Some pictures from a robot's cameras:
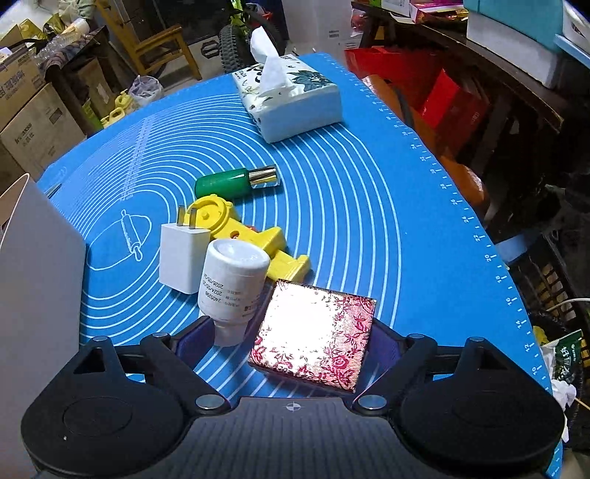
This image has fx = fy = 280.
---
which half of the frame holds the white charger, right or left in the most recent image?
Left.
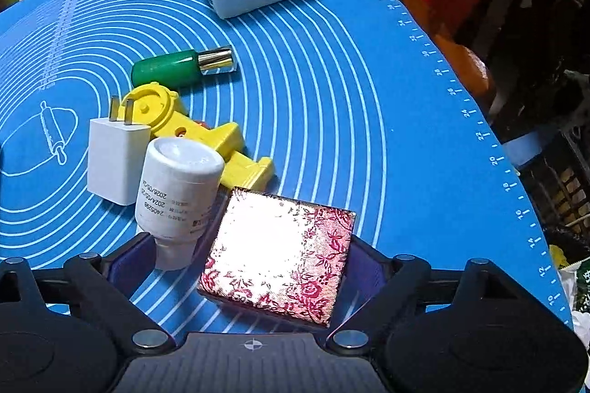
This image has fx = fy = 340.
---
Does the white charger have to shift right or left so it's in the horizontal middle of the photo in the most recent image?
Right.
